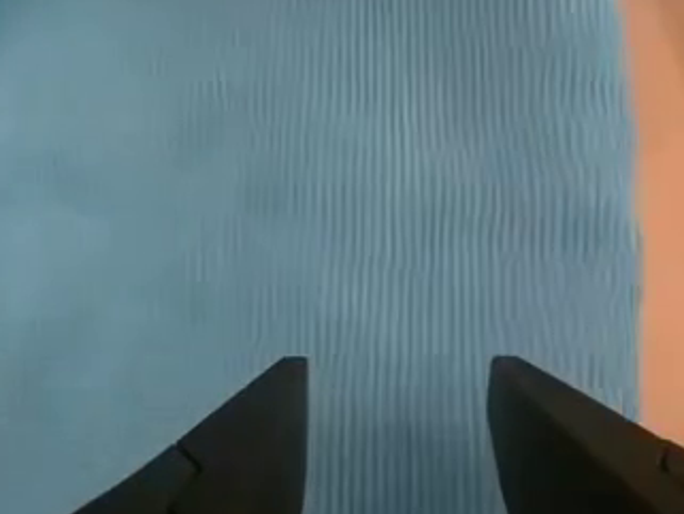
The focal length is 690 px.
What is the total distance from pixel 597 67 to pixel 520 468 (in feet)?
0.361

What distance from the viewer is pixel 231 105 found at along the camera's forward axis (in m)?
0.157

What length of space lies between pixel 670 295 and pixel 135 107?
12.7 cm

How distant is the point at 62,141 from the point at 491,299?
0.329 ft

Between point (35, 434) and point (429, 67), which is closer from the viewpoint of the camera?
point (35, 434)

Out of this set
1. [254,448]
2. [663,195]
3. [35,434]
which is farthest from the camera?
[663,195]

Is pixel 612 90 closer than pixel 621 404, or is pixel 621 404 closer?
pixel 621 404

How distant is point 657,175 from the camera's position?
0.161 m

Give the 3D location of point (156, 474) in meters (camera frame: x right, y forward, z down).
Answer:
(-0.018, 0.067, 0.021)

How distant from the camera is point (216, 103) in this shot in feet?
0.515

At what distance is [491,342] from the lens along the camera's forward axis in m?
0.144

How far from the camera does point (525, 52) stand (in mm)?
163

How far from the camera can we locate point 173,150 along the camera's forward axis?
0.506 ft

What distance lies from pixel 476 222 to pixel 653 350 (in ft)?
0.156

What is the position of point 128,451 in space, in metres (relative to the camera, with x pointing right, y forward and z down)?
(-0.042, 0.136, 0.038)

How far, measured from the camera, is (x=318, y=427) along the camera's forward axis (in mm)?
138

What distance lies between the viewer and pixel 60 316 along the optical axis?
0.143 meters

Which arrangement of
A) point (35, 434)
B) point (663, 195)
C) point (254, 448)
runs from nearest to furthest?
point (254, 448), point (35, 434), point (663, 195)

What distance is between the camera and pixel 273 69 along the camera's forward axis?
15.9 cm

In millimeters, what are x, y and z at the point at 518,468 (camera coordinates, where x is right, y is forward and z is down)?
(24, 92, 28)

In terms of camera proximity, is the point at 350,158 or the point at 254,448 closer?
the point at 254,448

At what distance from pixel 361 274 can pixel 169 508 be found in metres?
0.091

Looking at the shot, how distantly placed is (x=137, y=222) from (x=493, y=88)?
8.6 centimetres
